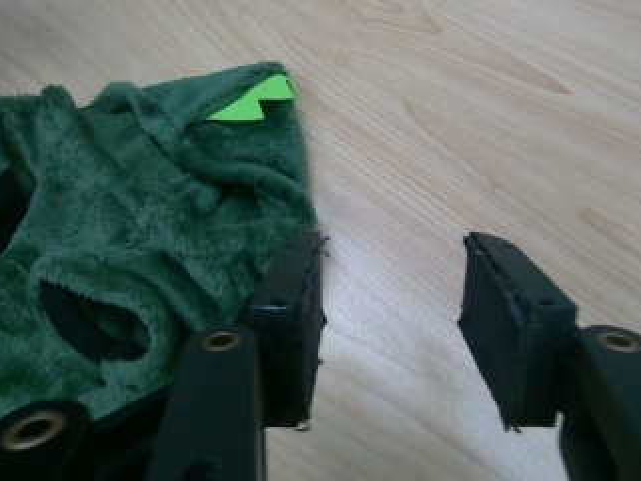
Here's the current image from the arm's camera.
The depth of the surface at [461, 125] is 19 centimeters.
As for the surface at [455, 355] and the surface at [457, 65], the farther away is the surface at [457, 65].
In this image, the depth of the surface at [29, 241] is roughly 17 centimeters.
The straight-line distance between the surface at [29, 241] and the surface at [457, 65] is 20 centimeters.
For the surface at [269, 241] versus the surface at [471, 449], the deeper object is the surface at [269, 241].
The straight-line distance between the surface at [461, 125] and the surface at [455, 355] is 10 centimeters.
